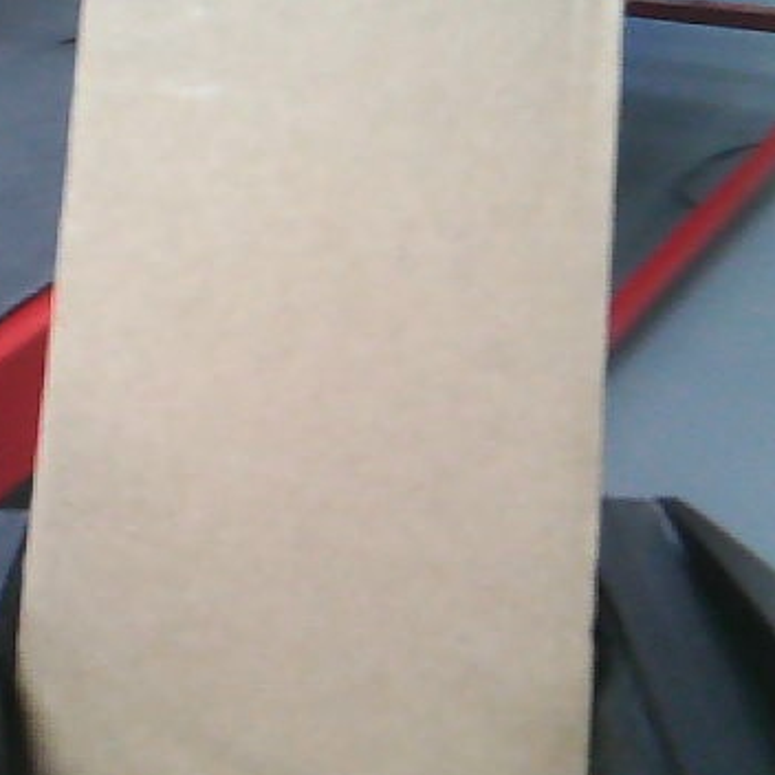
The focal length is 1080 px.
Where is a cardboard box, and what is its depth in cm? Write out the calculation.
Pixel: (326, 340)
Opposite edges: (54, 301), (604, 327)
Size in the image = √((604 − 54)² + (327 − 301)²) = 551 px
Actual size ≈ 4.7 cm
Depth = focal length × actual size ÷ size in the image = 1080 × 4.7 ÷ 551 = 9.2 cm
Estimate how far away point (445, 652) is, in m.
0.086
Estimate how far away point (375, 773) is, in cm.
8.4
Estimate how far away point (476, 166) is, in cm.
9.1
